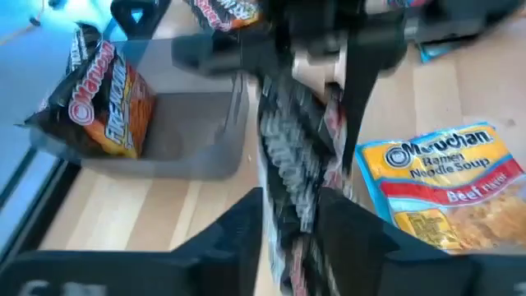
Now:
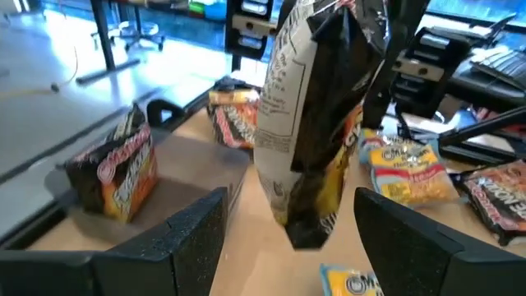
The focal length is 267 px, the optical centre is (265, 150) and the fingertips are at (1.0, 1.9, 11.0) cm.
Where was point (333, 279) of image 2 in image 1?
[370, 155]
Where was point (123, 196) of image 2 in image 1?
[118, 130]
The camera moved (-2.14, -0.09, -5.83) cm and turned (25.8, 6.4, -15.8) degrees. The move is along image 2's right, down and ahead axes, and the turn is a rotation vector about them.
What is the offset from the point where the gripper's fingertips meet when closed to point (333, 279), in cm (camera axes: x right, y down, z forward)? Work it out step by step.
In image 1: (370, 155)
Lens distortion: small
With the camera's turn undone = (370, 155) rotated by (-25.8, -6.4, 15.8) degrees = (325, 310)
Shift in y = 310 - 279 = 31 px
Pixels from centre = 310 - 150 = 160 px
Depth = (focal length * move down - pixels from centre * move ahead) / shift = (267 * (-0.09) - 160 * (-5.83)) / 31 = (-24.03 - (-932.8)) / 31 = 908.77 / 31 = 29.3 cm
Right of the camera = (x - centre x) * depth / focal length = (333 - 265) * 29.3 / 267 = 7.5 cm
Down from the camera = (y - centre y) * depth / focal length = (279 - 150) * 29.3 / 267 = 14.2 cm
From the fingertips = (right, down, depth) - fingertips = (7.5, 14.2, 29.3) - (1.0, 1.9, 11.0) = (6.5, 12.3, 18.3) cm
Would the fingertips close on that exact spot? no
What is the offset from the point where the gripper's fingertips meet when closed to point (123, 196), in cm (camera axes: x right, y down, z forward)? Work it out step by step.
In image 1: (118, 130)
Lens distortion: small
With the camera's turn undone = (118, 130) rotated by (-25.8, -6.4, 15.8) degrees = (65, 206)
Shift in x = 65 - 123 = -58 px
Pixels from centre = 65 - 265 = -200 px
Depth = (focal length * move right - pixels from centre * move ahead) / shift = (267 * (-2.14) - (-200) * (-5.83)) / (-58) = (-571.38 - 1166) / (-58) = -1737.38 / (-58) = 30.0 cm
Right of the camera = (x - centre x) * depth / focal length = (123 - 265) * 30.0 / 267 = -16.0 cm
Down from the camera = (y - centre y) * depth / focal length = (196 - 150) * 30.0 / 267 = 5.2 cm
From the fingertips = (right, down, depth) - fingertips = (-16.0, 5.2, 30.0) - (1.0, 1.9, 11.0) = (-17.0, 3.3, 19.0) cm
Would the fingertips close on that exact spot? no
